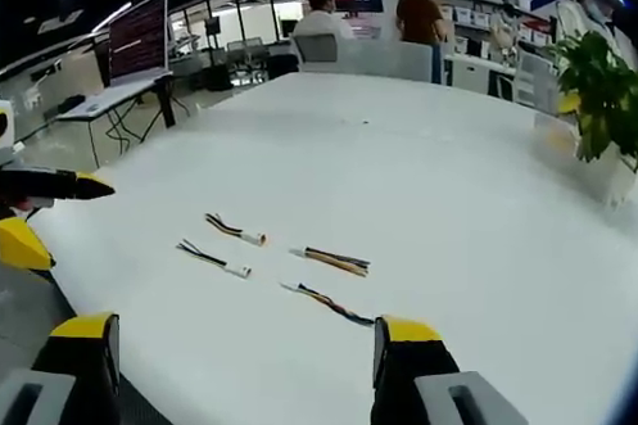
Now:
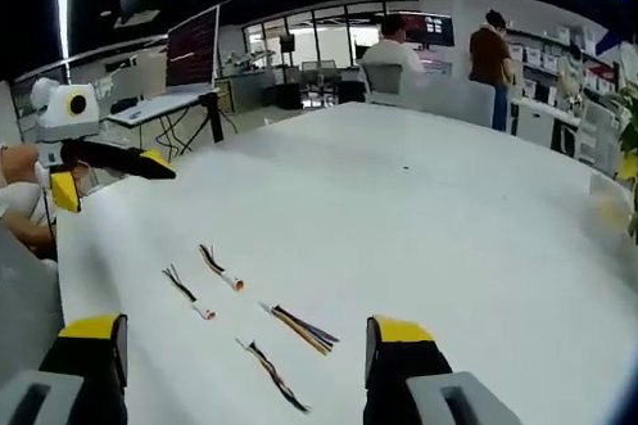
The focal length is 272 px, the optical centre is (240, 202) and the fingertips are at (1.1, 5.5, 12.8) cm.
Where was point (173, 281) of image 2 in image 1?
[192, 253]
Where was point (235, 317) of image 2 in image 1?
[271, 268]
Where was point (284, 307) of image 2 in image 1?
[312, 247]
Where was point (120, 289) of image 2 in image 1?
[136, 272]
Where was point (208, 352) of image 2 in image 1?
[258, 304]
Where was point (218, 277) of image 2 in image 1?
[238, 239]
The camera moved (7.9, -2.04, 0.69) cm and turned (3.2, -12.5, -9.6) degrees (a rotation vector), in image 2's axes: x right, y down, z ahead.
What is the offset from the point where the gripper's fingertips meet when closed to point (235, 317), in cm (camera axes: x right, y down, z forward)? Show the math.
Same point in image 1: (271, 268)
Lens distortion: small
Without the rotation = (271, 268) rotated by (-3.2, 12.5, 9.6) degrees = (321, 298)
Disparity in x = 321 - 235 = 86 px
Pixels from centre = 321 - 240 = 81 px
Depth = (focal length * move right - pixels from centre * move ahead) / disparity = (272 * 7.9 - 81 * 0.69) / 86 = (2148.8 - 55.89) / 86 = 2092.91 / 86 = 24.3 cm
Right of the camera ~ -0.5 cm
Down from the camera ~ 11.0 cm
From the fingertips = (right, down, depth) - fingertips = (-0.5, 11.0, 24.3) - (1.1, 5.5, 12.8) = (-1.6, 5.5, 11.5) cm
Would closing now pinch that exact spot? no
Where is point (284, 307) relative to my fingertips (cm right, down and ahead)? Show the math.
Same point in image 1: (312, 247)
Lens distortion: small
Without the rotation = (312, 247) rotated by (-3.2, 12.5, 9.6) degrees = (371, 285)
Disparity in x = 371 - 284 = 87 px
Pixels from centre = 371 - 240 = 131 px
Depth = (focal length * move right - pixels from centre * move ahead) / disparity = (272 * 7.9 - 131 * 0.69) / 87 = (2148.8 - 90.39) / 87 = 2058.41 / 87 = 23.7 cm
Right of the camera ~ 4.1 cm
Down from the camera ~ 9.7 cm
From the fingertips = (right, down, depth) - fingertips = (4.1, 9.7, 23.7) - (1.1, 5.5, 12.8) = (3.0, 4.2, 10.9) cm
Would closing now pinch that exact spot? no
